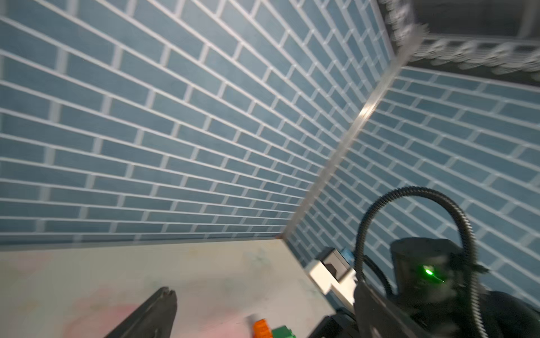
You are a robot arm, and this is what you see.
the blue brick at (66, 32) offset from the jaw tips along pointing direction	0.28 m.
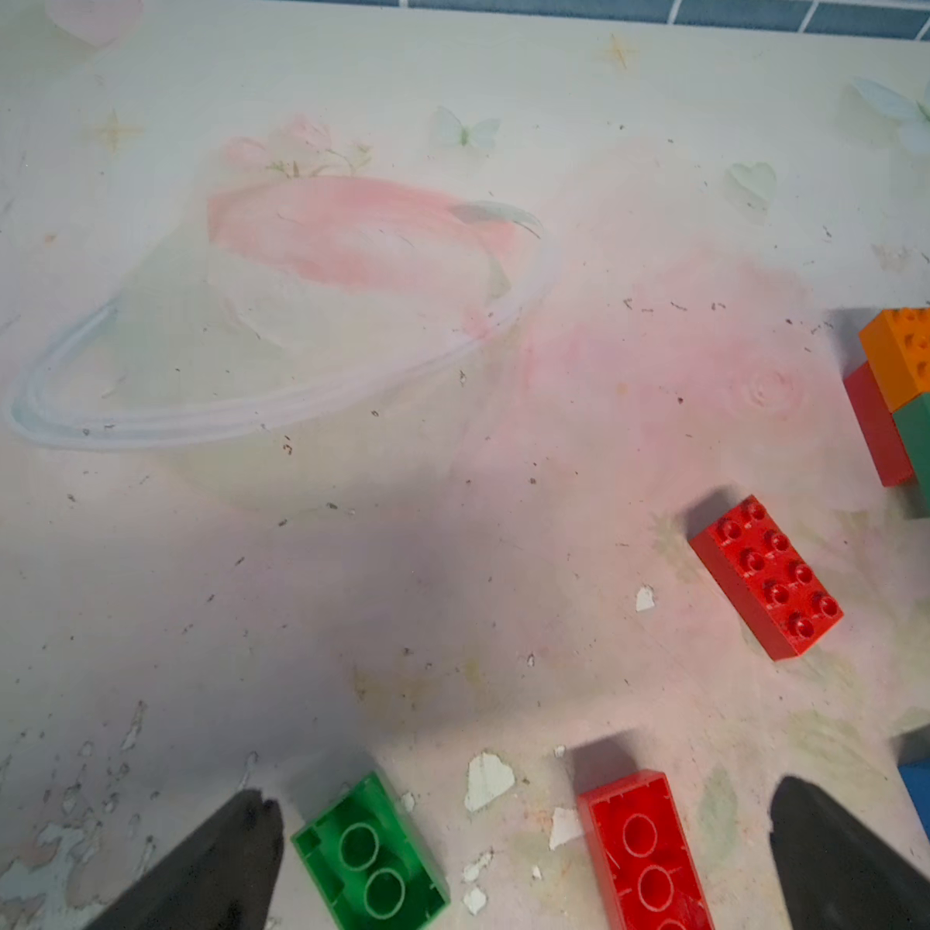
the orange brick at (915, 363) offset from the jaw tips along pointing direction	0.20 m.
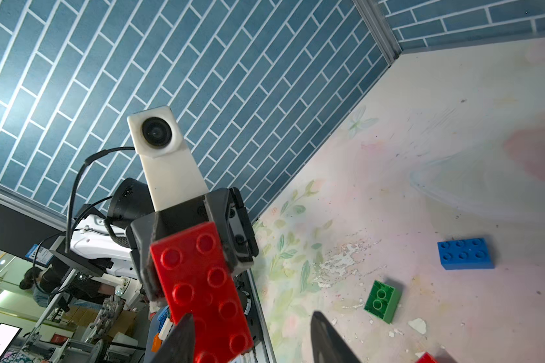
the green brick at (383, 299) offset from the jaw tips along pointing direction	0.18 m.
